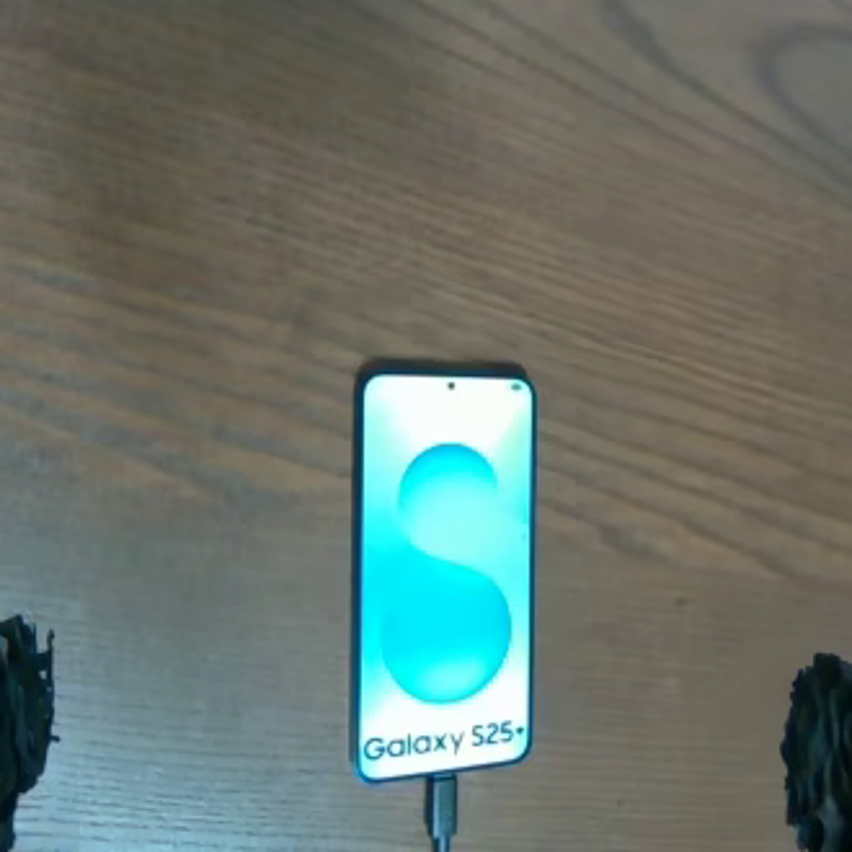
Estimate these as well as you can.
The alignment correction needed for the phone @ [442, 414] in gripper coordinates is 1 centimetre to the right and 7 centimetres down.
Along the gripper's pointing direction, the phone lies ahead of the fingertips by 23 centimetres.
